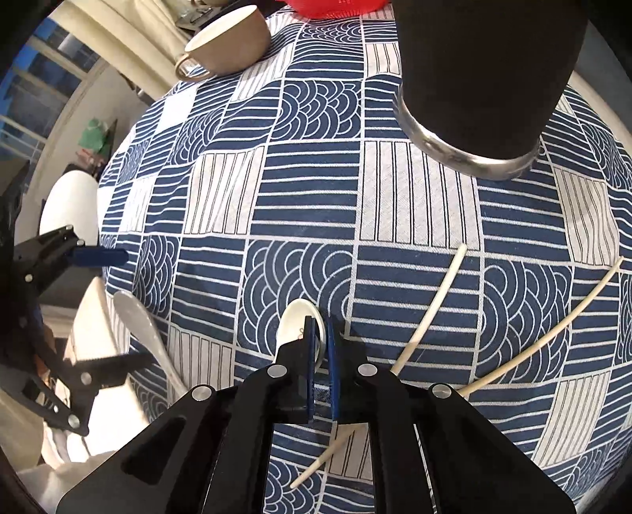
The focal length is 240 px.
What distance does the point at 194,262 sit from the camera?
0.175 metres

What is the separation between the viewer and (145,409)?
170 mm

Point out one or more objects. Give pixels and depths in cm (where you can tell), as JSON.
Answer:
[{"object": "fruit basket", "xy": [336, 5]}, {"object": "worktop", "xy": [316, 189], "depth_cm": 15.3}, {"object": "utensil holder", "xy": [486, 79]}, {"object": "cup", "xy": [229, 40]}]

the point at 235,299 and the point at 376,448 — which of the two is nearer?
the point at 376,448

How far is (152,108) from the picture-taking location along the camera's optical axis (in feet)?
0.903

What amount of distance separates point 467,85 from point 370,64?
0.439 feet

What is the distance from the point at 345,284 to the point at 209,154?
169 mm

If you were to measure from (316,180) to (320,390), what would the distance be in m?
0.131

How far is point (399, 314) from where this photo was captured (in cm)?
12.4

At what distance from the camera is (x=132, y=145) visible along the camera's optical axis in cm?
27.4

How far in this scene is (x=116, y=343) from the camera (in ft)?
0.650

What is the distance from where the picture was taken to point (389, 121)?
147 millimetres

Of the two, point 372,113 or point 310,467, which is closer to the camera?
point 310,467

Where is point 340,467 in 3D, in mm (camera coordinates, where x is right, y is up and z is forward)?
(16, -130, 113)

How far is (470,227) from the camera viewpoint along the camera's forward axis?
119 millimetres

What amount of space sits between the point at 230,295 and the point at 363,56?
24.2cm

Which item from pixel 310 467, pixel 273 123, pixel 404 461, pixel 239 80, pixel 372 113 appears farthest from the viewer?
pixel 239 80

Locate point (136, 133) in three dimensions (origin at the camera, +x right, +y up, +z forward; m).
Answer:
(-0.296, 0.213, 0.278)
